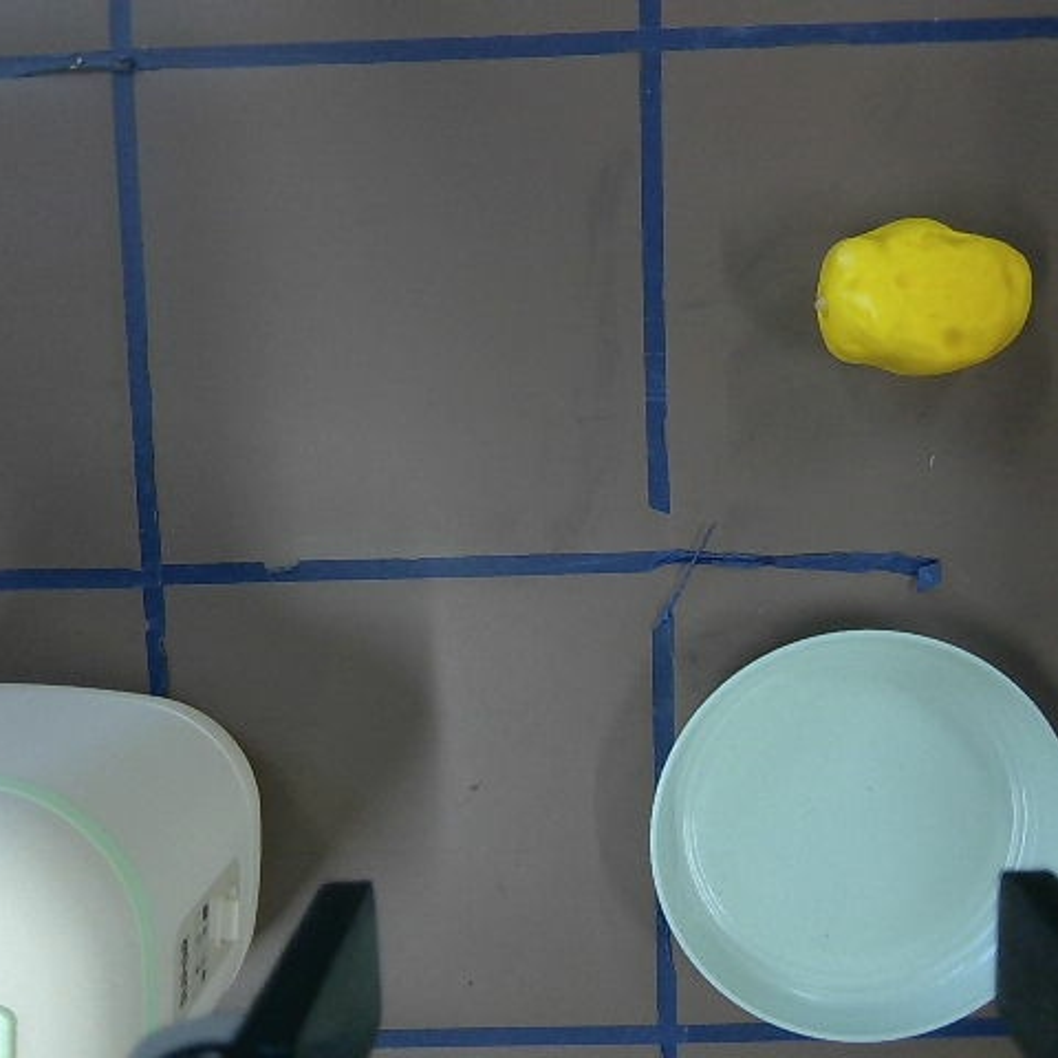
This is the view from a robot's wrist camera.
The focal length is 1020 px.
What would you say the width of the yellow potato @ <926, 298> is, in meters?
Maybe 0.091 meters.
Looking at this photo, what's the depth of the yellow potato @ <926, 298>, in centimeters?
Maybe 41.9 centimeters.
